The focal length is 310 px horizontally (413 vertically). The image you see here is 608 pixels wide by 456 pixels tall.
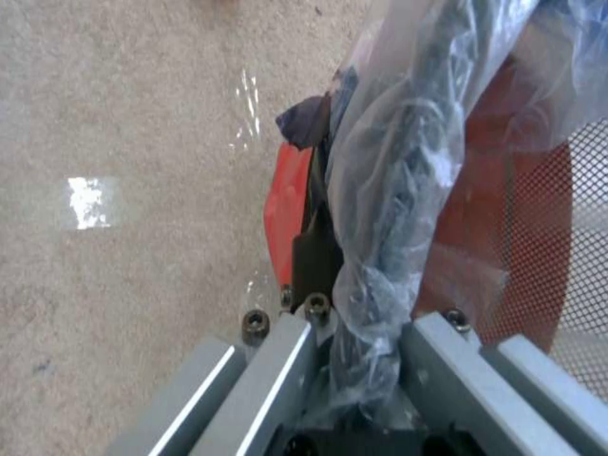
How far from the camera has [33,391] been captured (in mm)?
328

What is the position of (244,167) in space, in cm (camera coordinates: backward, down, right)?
(-41.1, -5.7, -7.9)

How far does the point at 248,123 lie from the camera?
0.413 m

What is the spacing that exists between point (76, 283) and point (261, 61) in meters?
0.303

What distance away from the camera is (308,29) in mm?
445

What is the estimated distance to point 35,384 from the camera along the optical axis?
1.077ft

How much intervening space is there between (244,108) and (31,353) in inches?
12.54

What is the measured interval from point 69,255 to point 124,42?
7.59 inches

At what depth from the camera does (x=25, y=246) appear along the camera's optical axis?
1.061 feet

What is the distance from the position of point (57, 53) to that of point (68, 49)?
0.011 meters

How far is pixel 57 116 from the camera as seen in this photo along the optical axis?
1.091 feet

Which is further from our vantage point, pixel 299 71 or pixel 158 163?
pixel 299 71

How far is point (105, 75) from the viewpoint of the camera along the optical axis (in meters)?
0.349

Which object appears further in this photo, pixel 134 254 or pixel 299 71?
pixel 299 71

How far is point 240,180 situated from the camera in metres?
0.409

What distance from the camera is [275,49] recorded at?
42.6 cm

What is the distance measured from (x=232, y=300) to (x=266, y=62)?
24.6cm

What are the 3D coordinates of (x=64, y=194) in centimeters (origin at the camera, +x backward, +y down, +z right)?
(-33.6, -2.4, -26.4)

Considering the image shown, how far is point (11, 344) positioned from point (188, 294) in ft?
0.585

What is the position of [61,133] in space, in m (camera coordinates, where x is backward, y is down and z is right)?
(-0.334, -0.074, -0.266)
